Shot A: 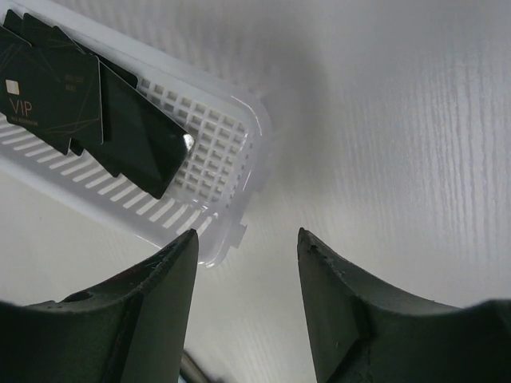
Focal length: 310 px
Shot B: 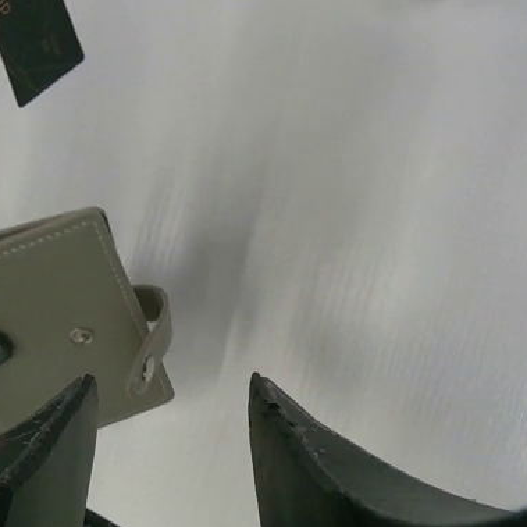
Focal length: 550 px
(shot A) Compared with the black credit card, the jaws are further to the right in the image.
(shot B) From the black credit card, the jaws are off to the right as seen in the photo.
